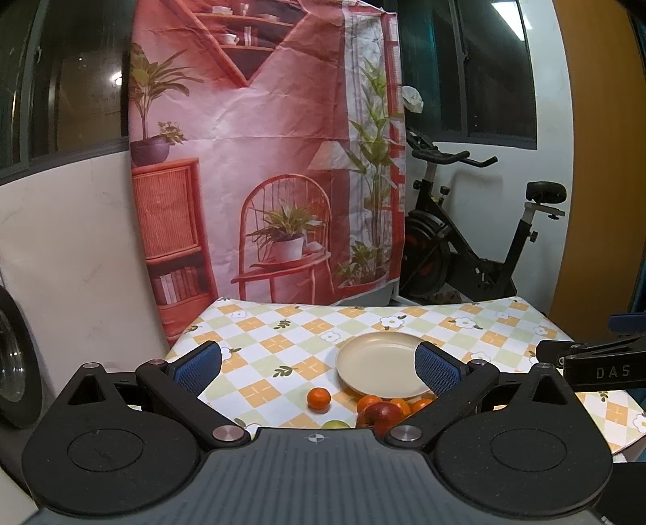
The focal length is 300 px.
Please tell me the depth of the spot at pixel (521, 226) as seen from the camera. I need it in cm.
113 centimetres
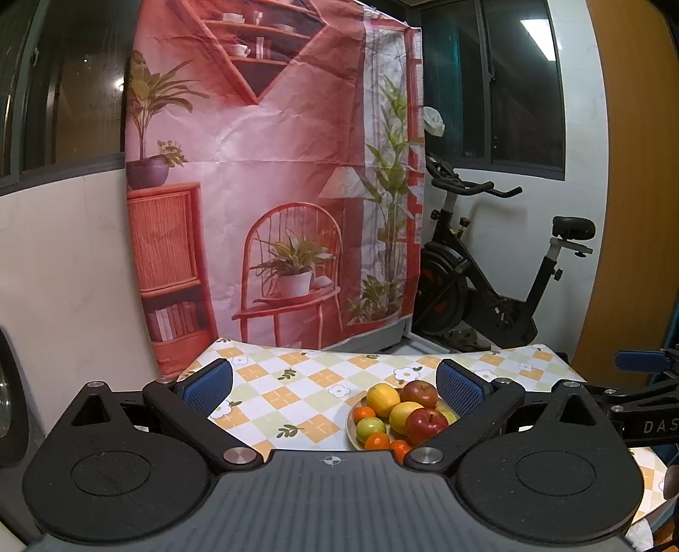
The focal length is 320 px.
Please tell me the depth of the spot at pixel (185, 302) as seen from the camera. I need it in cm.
88 centimetres
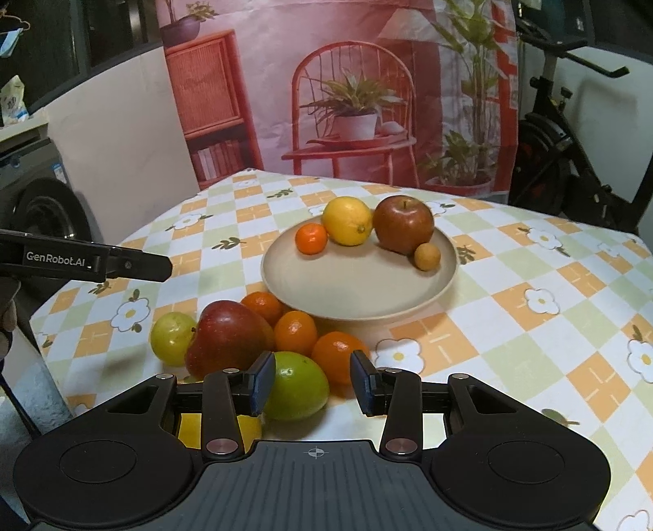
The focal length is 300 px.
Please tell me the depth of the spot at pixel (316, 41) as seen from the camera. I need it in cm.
68 centimetres
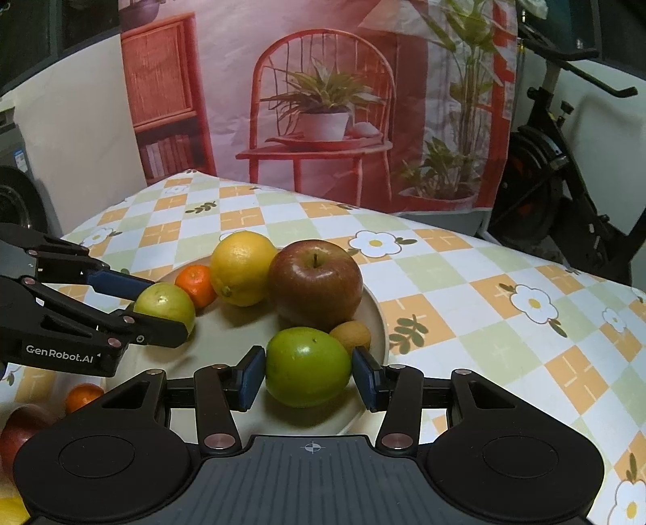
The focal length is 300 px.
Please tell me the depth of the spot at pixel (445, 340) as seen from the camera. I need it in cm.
21 centimetres
